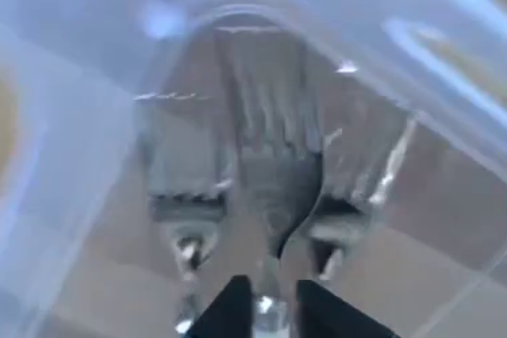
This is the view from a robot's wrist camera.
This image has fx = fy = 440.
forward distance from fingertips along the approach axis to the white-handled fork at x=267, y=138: 1.1in
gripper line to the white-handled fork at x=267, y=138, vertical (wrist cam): 1.3in up
